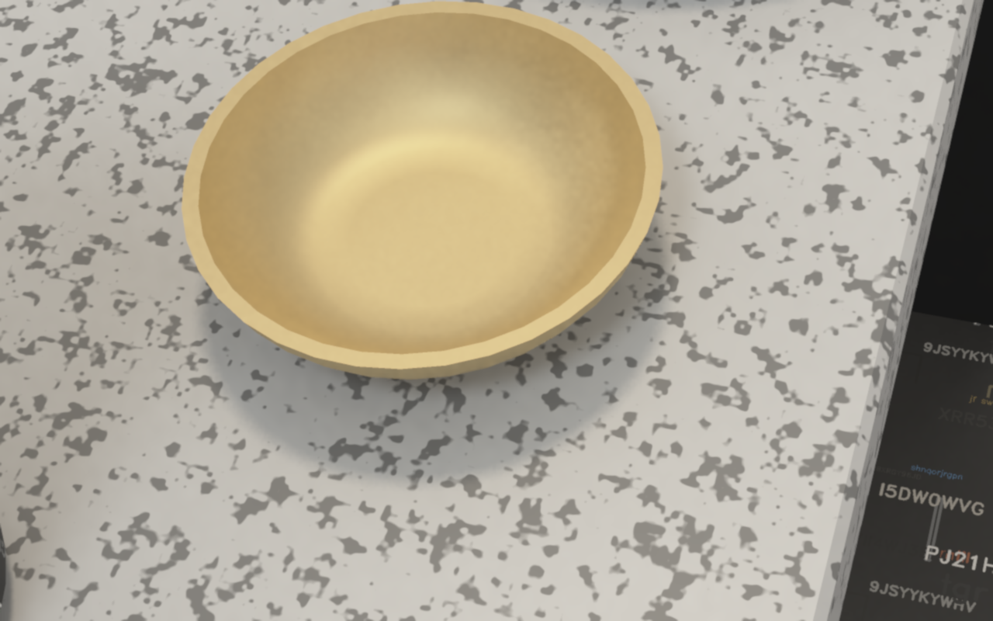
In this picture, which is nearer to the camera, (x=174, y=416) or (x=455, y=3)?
(x=174, y=416)

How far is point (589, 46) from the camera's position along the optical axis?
0.378 m

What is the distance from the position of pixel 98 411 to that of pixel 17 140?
0.071 metres

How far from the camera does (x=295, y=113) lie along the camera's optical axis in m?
0.388

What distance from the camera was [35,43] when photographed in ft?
1.395

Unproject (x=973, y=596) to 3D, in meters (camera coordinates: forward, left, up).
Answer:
(1.171, -0.272, -0.163)

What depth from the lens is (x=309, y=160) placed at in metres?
0.388

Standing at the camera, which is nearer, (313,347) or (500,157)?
(313,347)

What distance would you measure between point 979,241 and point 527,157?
0.884 metres

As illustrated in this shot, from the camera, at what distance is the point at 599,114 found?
0.378 meters

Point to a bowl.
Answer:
[423,189]

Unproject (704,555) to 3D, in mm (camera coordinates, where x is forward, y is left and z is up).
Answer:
(337, -34, -40)

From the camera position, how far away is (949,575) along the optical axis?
3.873 ft

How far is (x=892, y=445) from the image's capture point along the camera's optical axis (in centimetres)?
123.7

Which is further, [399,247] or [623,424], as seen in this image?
[399,247]

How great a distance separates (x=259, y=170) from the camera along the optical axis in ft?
1.253

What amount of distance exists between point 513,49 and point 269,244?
59 mm
